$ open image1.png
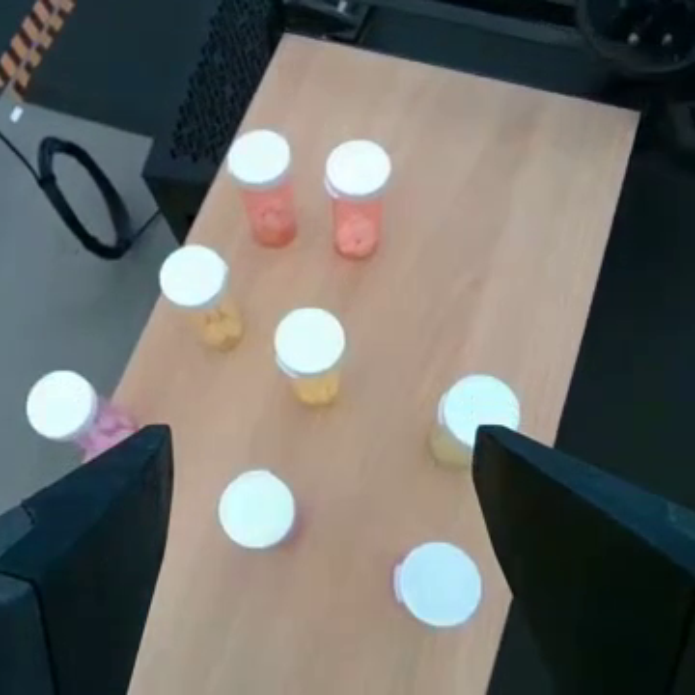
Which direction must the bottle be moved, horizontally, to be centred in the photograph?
Right.

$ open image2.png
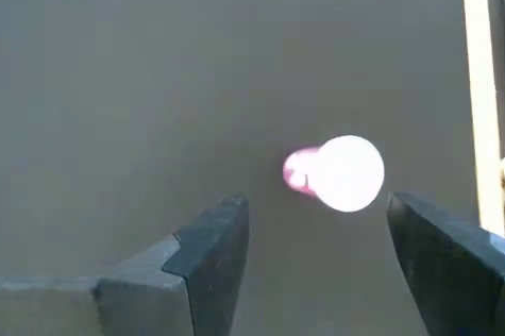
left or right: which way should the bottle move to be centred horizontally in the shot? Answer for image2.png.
Left.

